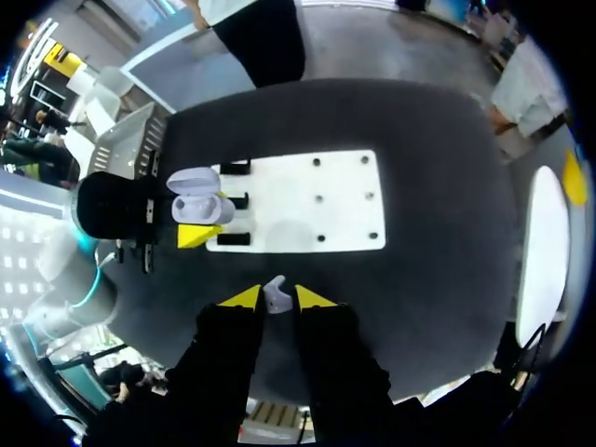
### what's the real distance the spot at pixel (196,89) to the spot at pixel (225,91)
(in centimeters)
approx 35.3 centimeters

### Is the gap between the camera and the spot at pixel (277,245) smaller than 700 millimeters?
Yes

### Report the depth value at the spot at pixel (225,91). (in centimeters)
About 127.0 centimeters.

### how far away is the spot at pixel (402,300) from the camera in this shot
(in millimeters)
Approximately 257 millimeters.

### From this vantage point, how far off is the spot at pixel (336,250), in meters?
The depth is 0.287 meters.

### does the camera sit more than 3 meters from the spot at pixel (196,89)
No

